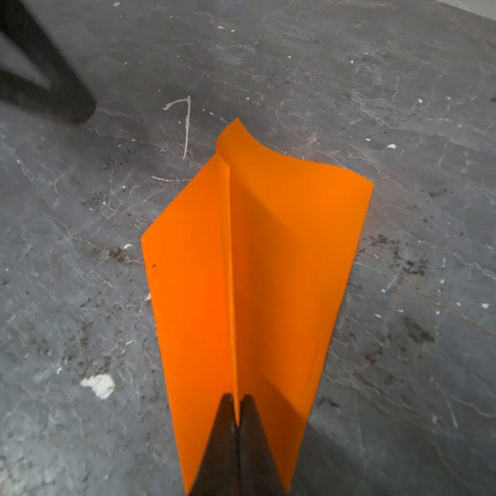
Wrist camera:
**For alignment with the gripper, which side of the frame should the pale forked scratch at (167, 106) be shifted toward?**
right

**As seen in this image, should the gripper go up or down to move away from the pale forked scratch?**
down

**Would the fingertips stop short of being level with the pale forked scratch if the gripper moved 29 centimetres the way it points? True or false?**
False

